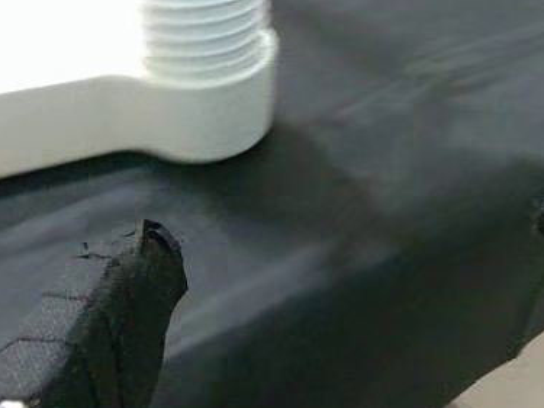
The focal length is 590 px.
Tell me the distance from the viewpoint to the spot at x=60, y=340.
Approximately 7.0 cm.

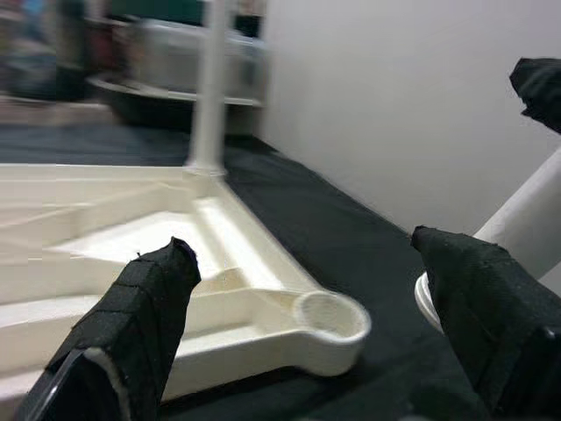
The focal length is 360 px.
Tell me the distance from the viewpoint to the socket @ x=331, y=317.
Approximately 28.9 cm.

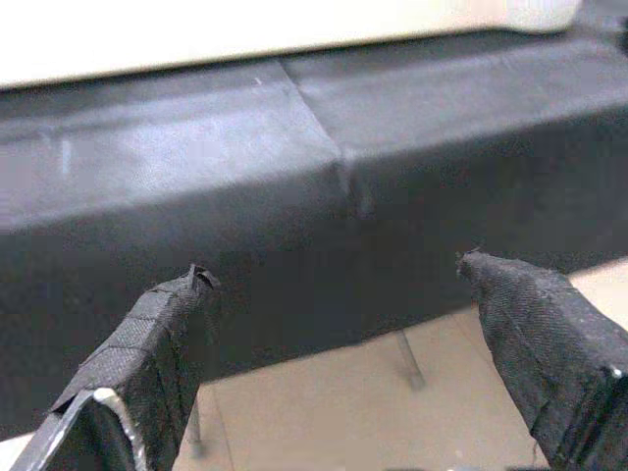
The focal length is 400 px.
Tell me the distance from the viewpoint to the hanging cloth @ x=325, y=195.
Approximately 16.6 cm.

